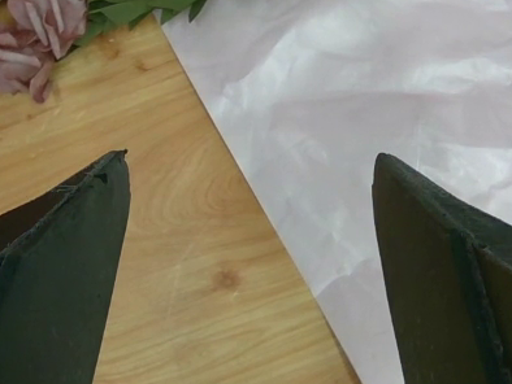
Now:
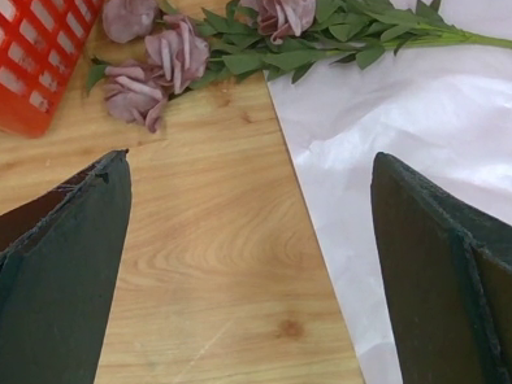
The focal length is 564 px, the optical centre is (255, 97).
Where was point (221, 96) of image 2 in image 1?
[109, 47]
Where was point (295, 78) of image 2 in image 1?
[192, 14]
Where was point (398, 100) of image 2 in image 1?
[304, 14]
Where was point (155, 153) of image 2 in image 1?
[49, 124]
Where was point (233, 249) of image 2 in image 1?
[154, 210]
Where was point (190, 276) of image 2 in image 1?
hidden
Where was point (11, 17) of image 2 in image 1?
out of view
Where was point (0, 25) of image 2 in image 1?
out of view
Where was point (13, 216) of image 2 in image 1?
on the gripper
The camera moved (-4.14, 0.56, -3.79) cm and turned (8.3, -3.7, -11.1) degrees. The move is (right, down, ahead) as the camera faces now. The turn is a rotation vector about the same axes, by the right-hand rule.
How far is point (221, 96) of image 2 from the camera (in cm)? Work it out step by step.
Match in image 1: (109, 47)
Lens distortion: small
With the camera's turn undone = (109, 47) rotated by (-8.3, 3.7, 11.1) degrees = (152, 105)
Parallax in x = 152 - 221 = -69 px
Pixels from centre = 152 - 255 = -103 px
Depth = (focal length · move right - pixels from centre · move ahead) / parallax = (564 · (-4.14) - (-103) · (-3.79)) / (-69) = (-2334.96 - 390.37) / (-69) = -2725.33 / (-69) = 39.5 cm
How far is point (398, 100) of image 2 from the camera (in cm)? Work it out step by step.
Match in image 1: (304, 14)
Lens distortion: small
With the camera's turn undone = (304, 14) rotated by (-8.3, 3.7, 11.1) degrees = (347, 110)
Parallax in x = 347 - 398 = -51 px
Pixels from centre = 347 - 255 = 92 px
Depth = (focal length · move right - pixels from centre · move ahead) / parallax = (564 · (-4.14) - 92 · (-3.79)) / (-51) = (-2334.96 - (-348.68)) / (-51) = -1986.28 / (-51) = 38.9 cm
